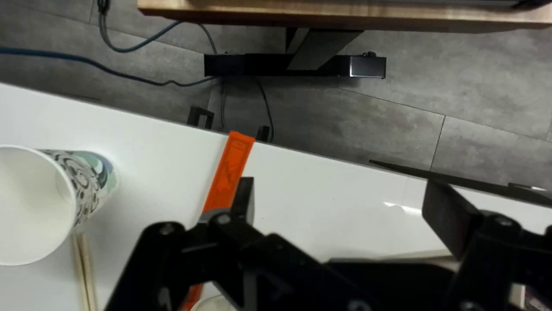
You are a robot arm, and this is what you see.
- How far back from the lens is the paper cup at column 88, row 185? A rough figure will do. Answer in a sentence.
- Its depth is about 254 millimetres.
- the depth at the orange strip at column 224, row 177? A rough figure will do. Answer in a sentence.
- The camera is 344 millimetres from the orange strip at column 224, row 177.
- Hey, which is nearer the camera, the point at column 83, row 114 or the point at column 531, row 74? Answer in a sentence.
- The point at column 83, row 114 is the nearer one.
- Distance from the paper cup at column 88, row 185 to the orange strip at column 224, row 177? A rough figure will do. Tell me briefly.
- 130 millimetres
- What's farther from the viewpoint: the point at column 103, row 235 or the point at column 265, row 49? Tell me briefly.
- Farther: the point at column 265, row 49
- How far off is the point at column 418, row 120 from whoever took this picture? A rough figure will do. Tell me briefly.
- Roughly 1312 millimetres.
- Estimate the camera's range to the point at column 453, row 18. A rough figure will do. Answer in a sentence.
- It's about 455 millimetres away.
